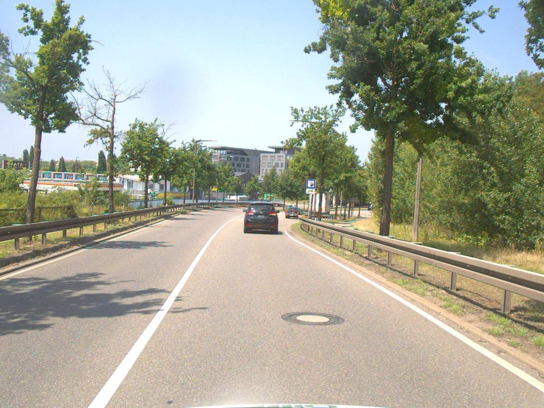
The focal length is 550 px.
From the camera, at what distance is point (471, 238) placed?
2177 centimetres

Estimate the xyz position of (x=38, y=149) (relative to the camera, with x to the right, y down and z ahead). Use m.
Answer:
(-6.77, -1.51, 15.85)

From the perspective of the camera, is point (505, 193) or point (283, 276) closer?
point (283, 276)

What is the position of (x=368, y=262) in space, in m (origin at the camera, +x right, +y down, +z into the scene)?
(2.47, 1.43, 14.12)

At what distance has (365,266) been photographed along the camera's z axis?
525 inches

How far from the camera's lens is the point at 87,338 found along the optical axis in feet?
20.0

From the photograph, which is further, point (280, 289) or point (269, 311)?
point (280, 289)

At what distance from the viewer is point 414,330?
6795mm

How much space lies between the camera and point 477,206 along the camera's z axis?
75.7 ft

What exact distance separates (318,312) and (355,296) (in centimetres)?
169

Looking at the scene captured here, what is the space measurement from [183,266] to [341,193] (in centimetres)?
6054

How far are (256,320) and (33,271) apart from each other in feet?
21.1

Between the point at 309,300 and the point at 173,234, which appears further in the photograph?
the point at 173,234

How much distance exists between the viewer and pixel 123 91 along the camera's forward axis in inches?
1103

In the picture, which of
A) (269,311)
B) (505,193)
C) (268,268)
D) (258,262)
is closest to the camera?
(269,311)

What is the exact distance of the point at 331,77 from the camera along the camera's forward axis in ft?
52.7

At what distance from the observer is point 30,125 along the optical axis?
619 inches

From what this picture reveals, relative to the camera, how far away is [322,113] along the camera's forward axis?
93.8 ft

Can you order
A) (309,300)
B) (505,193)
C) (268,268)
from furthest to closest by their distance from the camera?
1. (505,193)
2. (268,268)
3. (309,300)

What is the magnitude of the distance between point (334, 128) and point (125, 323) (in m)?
22.6

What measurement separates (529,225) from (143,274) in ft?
52.5

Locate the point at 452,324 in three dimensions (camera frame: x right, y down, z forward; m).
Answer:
(2.35, 1.49, 7.18)

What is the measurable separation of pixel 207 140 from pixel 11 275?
60.3 m
